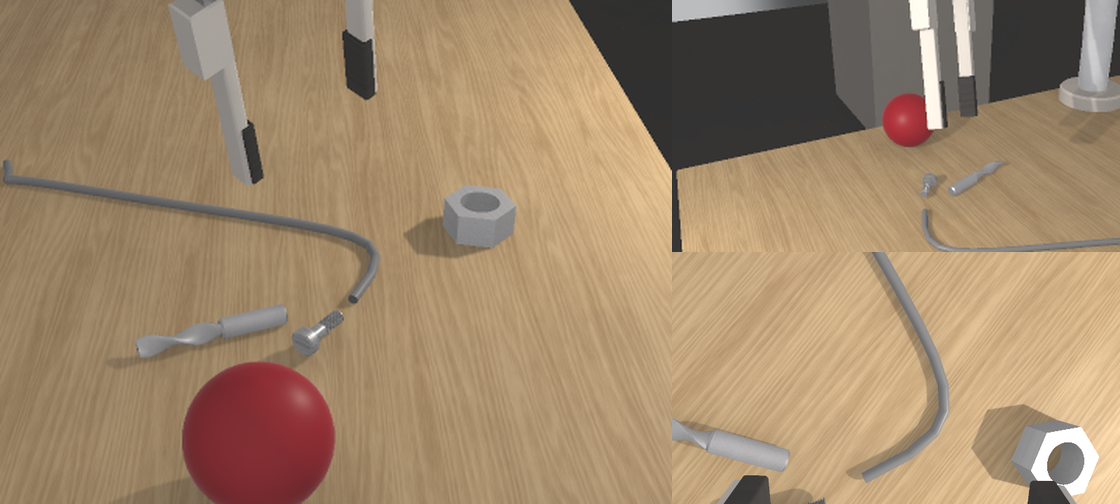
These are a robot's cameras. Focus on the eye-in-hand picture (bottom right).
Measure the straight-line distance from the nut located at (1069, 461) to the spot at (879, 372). about 126 millimeters
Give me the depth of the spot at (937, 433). about 223 millimeters
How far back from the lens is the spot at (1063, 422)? about 250 millimeters
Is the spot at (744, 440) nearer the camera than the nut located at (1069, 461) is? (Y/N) Y
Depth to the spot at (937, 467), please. about 231 millimeters
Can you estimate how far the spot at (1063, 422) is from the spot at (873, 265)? about 147 millimeters
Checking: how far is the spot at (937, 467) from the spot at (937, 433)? about 22 millimeters
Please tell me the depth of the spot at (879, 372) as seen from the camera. about 217 millimeters
